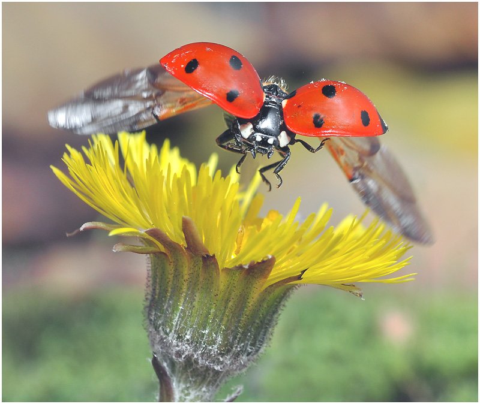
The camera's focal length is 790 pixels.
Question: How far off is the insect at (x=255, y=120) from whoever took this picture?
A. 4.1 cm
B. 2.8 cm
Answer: A

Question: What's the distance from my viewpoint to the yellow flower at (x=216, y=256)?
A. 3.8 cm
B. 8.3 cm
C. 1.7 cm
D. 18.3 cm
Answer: A

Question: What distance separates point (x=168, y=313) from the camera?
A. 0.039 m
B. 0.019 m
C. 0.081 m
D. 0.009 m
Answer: A

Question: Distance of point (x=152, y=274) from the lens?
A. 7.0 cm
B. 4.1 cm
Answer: B

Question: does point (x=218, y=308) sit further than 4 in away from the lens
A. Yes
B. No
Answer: B

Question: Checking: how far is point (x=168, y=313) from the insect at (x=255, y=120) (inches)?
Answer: 0.4 in.

